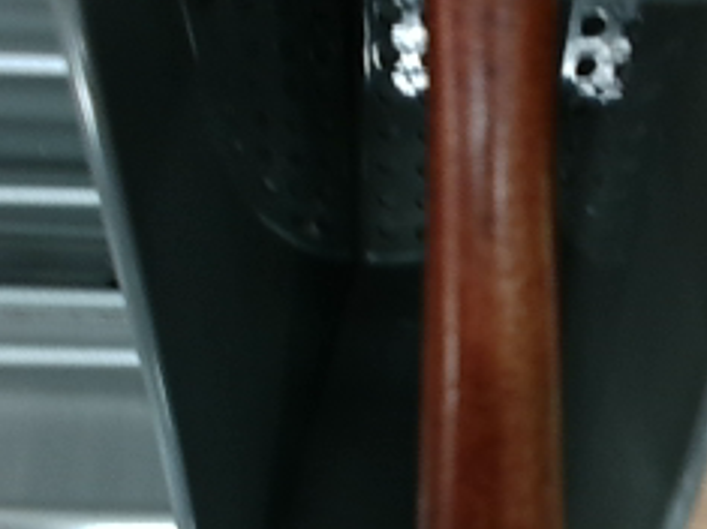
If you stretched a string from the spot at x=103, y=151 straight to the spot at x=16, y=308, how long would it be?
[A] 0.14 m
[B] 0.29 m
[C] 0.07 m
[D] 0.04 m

A

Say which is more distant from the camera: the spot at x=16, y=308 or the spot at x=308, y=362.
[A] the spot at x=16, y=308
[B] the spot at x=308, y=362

A

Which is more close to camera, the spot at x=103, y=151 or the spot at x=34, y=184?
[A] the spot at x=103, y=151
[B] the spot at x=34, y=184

A

